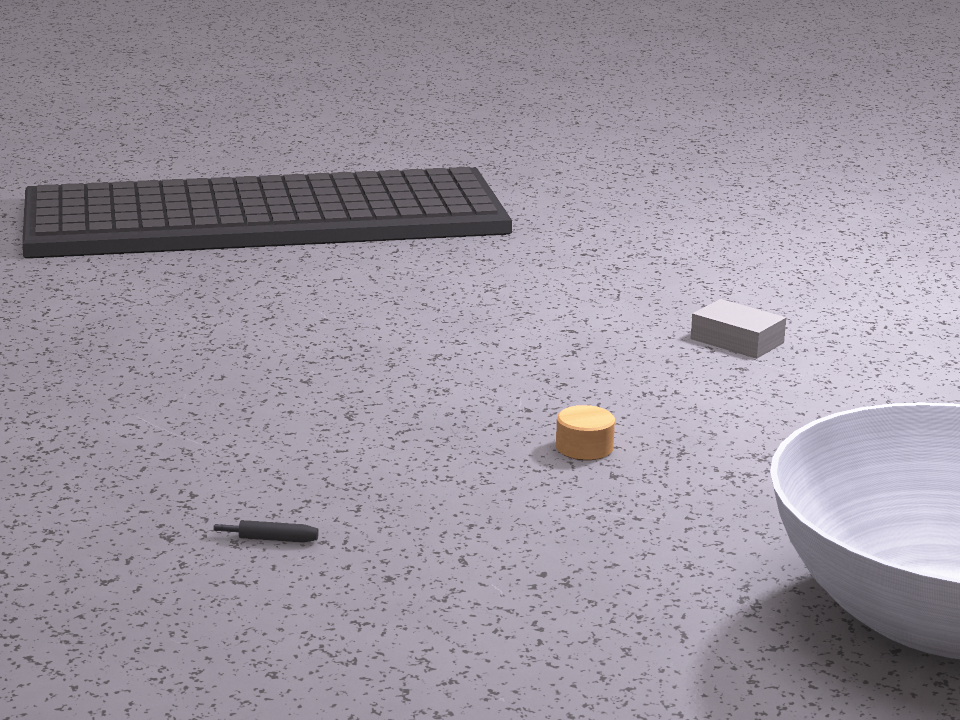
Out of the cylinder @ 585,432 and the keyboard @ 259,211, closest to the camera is the cylinder.
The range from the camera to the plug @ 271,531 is ninety-six centimetres.
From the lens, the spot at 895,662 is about eighty-seven centimetres away.
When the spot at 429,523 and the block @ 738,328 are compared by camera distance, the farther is the block @ 738,328.
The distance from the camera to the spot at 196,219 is one hundred thirty-eight centimetres.
